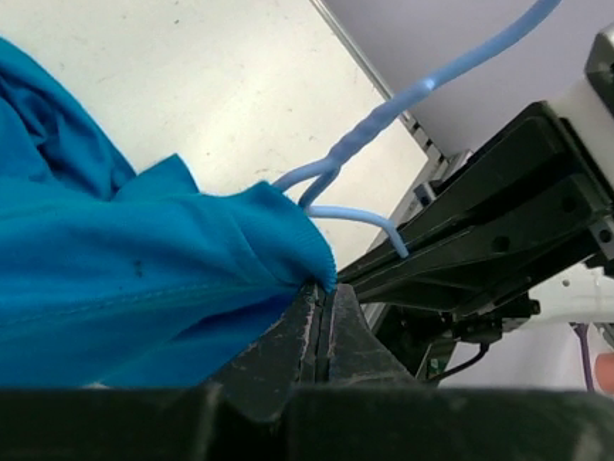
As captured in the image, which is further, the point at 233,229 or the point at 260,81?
the point at 260,81

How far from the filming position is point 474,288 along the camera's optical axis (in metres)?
0.272

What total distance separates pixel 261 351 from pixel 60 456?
65mm

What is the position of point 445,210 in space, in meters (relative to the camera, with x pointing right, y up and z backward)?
(0.064, 0.009, -0.254)

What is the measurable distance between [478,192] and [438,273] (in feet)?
0.139

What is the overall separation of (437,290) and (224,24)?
1.356 feet

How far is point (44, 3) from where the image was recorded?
46.4 cm

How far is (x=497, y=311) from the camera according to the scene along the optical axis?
1.618ft

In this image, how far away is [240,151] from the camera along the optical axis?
541 mm

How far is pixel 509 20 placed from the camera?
25.39 inches

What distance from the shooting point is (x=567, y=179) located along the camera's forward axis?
230mm

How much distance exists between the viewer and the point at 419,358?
59.7 centimetres

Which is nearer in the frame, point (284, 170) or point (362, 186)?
point (284, 170)

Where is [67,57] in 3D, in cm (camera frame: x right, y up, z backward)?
(-19.2, 13.9, -46.2)

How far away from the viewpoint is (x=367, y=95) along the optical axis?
690 mm

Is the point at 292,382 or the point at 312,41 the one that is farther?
the point at 312,41

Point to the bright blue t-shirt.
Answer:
[63,270]

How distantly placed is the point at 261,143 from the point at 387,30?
0.282 metres
